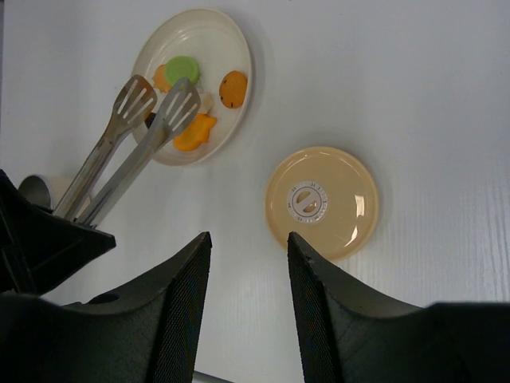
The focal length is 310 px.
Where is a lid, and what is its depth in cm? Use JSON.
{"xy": [321, 202], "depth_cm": 31.0}
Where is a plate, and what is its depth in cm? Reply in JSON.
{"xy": [216, 31], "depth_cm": 38.3}
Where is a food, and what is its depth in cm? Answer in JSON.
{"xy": [182, 70], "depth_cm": 39.2}
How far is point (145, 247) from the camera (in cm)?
43.8
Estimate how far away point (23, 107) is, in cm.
61.9
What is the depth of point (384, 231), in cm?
29.0
